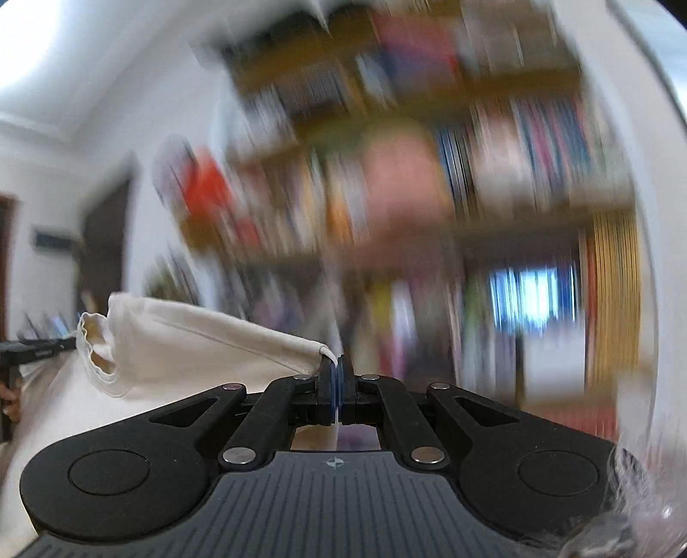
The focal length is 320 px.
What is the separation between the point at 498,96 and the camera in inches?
19.31

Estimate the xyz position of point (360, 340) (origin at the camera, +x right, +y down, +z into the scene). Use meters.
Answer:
(0.056, 0.108, 0.636)

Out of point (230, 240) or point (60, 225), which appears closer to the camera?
point (230, 240)

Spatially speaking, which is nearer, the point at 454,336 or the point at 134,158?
the point at 454,336

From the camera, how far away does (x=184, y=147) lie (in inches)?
54.09

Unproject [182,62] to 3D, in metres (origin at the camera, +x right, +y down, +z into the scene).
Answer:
(-0.879, -1.314, 1.386)

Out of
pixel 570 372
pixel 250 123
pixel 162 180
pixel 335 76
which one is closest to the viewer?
pixel 570 372

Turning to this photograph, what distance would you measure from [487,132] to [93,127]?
9.553 ft

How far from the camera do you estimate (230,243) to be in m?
0.755

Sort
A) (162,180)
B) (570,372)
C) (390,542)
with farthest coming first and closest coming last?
(162,180)
(570,372)
(390,542)

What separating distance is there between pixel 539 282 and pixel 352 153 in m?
0.465

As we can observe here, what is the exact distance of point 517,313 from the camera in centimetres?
43.1

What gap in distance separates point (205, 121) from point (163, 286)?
80.2 cm

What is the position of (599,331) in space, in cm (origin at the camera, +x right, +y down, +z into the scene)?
(42.0, 7.1, 37.1)

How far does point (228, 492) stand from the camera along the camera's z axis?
45mm

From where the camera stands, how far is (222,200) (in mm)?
750

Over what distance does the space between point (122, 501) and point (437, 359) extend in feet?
1.691

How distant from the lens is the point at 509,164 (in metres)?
0.479

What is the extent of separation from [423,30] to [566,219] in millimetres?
499

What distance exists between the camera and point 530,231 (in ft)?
1.505

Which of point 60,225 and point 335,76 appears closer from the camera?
point 335,76

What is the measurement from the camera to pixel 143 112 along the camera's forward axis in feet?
5.254

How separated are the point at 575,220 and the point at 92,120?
3.144m
